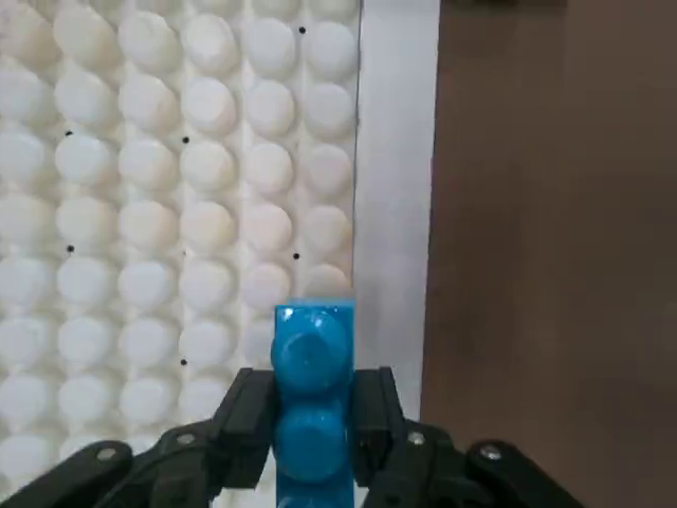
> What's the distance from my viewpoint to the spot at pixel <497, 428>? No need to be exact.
Roughly 11 in.
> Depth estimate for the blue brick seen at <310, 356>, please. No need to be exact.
Roughly 5 in.
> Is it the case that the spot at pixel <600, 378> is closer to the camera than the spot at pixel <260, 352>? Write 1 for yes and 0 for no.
0
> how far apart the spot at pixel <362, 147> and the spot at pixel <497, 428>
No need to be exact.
Roughly 8 in.
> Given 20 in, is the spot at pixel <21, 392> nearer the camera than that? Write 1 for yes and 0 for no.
1
